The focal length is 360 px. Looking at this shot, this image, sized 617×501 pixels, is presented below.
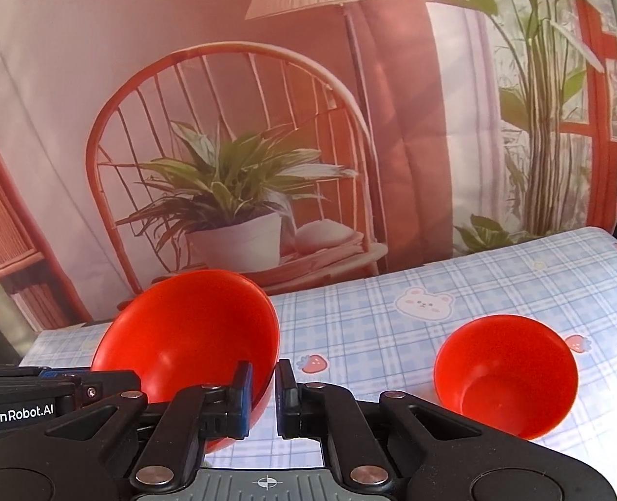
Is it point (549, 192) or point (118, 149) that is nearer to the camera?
point (118, 149)

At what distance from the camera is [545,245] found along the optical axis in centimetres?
42.0

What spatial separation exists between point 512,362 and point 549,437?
0.075 m

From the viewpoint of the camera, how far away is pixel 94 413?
0.070m

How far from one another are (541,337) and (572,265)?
0.193 meters

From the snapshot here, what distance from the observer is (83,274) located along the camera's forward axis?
21.59 inches

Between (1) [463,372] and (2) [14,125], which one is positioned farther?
(2) [14,125]

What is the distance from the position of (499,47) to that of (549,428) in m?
0.472

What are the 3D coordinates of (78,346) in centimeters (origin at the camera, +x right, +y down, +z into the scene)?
(-34.4, 14.0, 45.4)

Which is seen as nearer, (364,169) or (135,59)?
(135,59)

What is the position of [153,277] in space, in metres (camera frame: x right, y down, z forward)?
(-0.256, 0.042, 0.567)

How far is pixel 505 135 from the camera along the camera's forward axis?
47.5cm

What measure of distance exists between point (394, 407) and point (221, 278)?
0.123 meters

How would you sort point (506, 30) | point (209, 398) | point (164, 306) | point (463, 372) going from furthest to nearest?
1. point (506, 30)
2. point (463, 372)
3. point (164, 306)
4. point (209, 398)

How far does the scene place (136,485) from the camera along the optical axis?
0.047 metres

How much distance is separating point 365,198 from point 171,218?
0.939 feet

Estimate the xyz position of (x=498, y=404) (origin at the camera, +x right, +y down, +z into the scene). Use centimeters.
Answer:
(16.3, 12.2, 25.5)

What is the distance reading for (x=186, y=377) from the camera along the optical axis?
7.27 inches

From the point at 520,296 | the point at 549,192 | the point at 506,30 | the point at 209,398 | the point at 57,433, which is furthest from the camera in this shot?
the point at 549,192

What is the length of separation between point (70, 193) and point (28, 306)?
11.68 inches

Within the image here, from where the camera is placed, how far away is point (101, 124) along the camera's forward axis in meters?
0.424

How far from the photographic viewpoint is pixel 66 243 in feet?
1.691

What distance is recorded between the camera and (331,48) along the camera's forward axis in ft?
1.327
